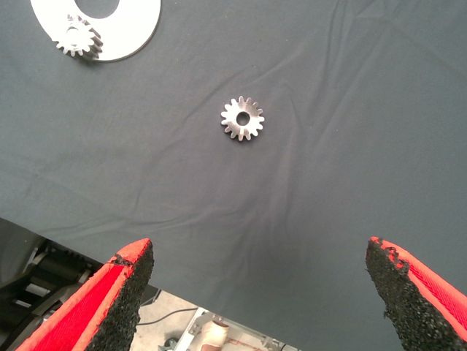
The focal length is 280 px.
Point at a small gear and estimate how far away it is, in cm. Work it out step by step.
Pixel: (245, 110)
Endpoints: (230, 104), (257, 135)
Size in the image = sqrt((257 - 230)^2 + (135 - 104)^2) = 41 px
Actual size: about 4.7 cm
Distance from the camera = focal length * actual size / size in the image = 280 * 4.7 / 41 = 32.1 cm
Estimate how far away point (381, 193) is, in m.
0.385
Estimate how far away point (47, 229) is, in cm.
34.0
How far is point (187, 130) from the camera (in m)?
0.345
